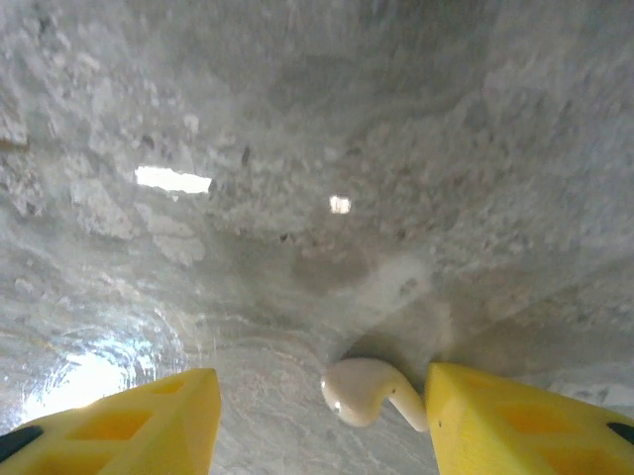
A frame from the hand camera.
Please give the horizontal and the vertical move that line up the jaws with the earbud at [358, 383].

Right 0.8cm, up 0.4cm.

